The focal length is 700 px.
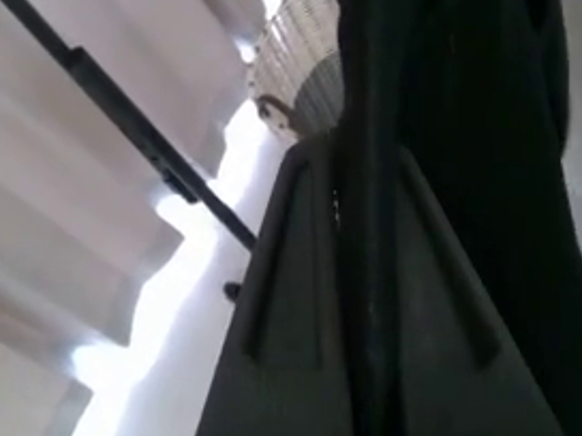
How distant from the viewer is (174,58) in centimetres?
147.4

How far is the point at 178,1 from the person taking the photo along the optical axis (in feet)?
4.800

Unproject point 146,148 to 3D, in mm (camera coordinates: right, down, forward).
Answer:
(-182, -88, 872)

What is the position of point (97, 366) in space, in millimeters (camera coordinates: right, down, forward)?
(-375, 288, 1359)

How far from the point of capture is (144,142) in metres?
0.856

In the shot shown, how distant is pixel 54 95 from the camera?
122.2cm

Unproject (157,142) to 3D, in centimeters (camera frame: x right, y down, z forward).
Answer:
(-16.8, -9.6, 86.7)

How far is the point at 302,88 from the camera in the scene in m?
1.123

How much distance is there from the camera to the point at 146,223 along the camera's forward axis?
1.454 meters

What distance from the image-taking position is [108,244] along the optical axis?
136.1 cm

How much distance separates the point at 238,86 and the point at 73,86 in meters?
0.502

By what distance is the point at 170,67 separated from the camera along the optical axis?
1464mm

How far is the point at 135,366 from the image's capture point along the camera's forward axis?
4.358ft

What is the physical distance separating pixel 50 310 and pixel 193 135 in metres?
0.515

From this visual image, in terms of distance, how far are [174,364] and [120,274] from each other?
0.718 feet
